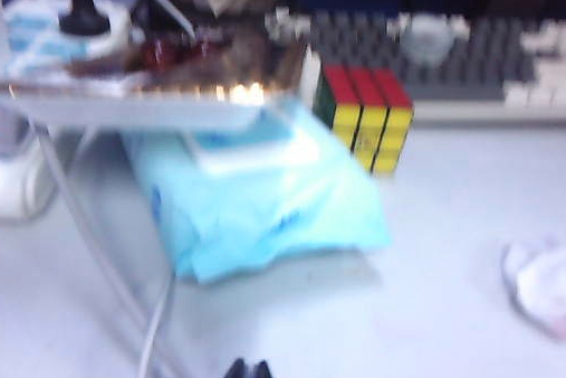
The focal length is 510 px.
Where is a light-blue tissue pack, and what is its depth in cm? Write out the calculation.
Position in the image: (271, 190)
Endpoints: (152, 210), (361, 168)
Apparent size = √((361 - 152)² + (210 - 168)²) = 213 px
Real size ≈ 11.5 cm
Depth = focal length · real size / apparent size = 510 · 11.5 / 213 = 27.5 cm
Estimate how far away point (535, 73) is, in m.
0.439
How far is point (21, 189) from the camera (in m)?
0.266
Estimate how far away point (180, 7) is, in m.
0.487
